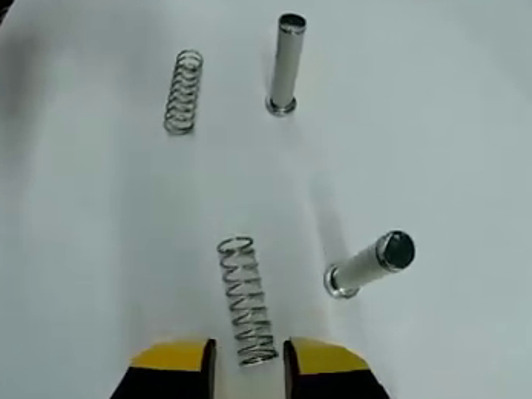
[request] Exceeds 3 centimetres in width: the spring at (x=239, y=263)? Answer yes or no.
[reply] no
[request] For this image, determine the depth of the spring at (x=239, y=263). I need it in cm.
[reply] 13.8 centimetres
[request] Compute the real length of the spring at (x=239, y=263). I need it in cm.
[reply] 5.5 centimetres
